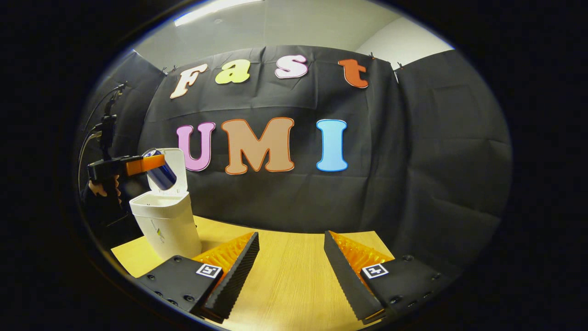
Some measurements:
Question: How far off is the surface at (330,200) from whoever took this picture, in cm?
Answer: About 75 centimetres.

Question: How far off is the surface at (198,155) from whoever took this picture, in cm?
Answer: About 75 centimetres.

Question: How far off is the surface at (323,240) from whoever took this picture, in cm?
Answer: About 65 centimetres.

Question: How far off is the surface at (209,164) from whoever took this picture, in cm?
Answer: About 76 centimetres.

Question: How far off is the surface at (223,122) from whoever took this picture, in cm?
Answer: About 72 centimetres.

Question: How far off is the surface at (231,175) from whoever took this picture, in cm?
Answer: About 76 centimetres.

